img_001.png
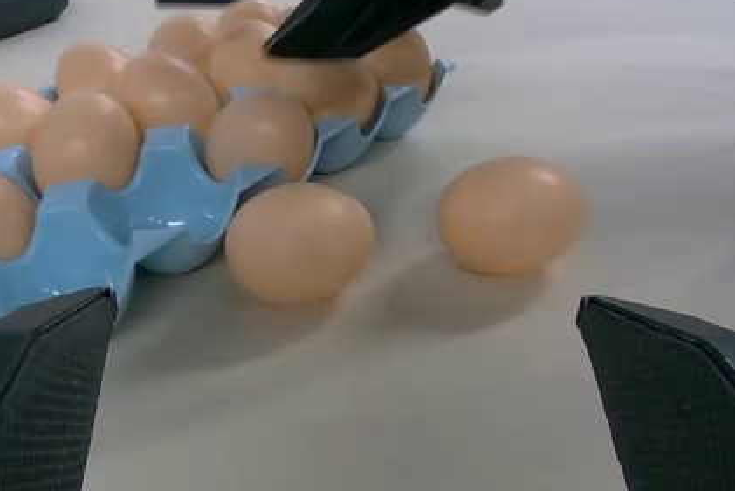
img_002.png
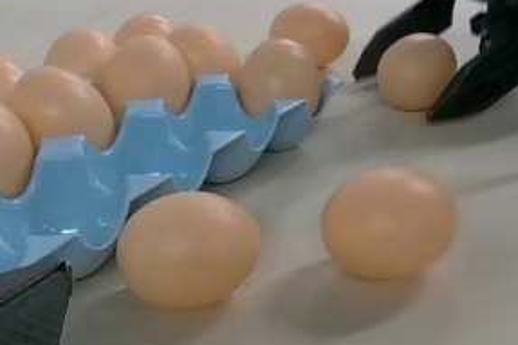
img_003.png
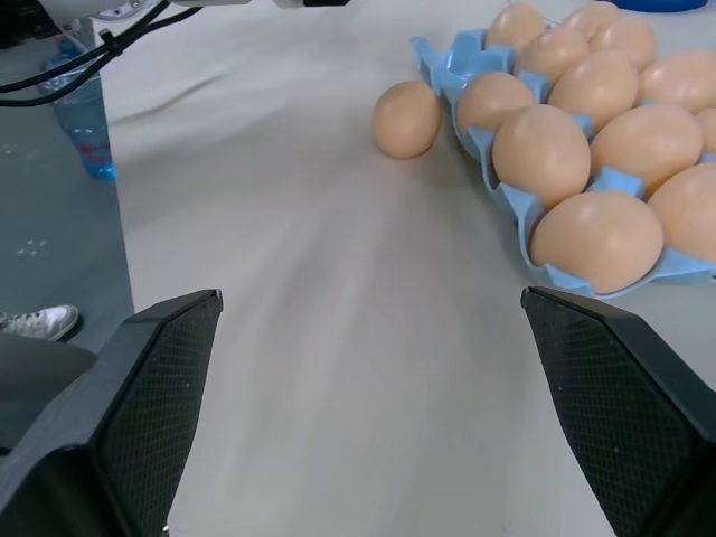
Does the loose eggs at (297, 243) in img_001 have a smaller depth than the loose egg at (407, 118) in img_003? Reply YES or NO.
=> YES.
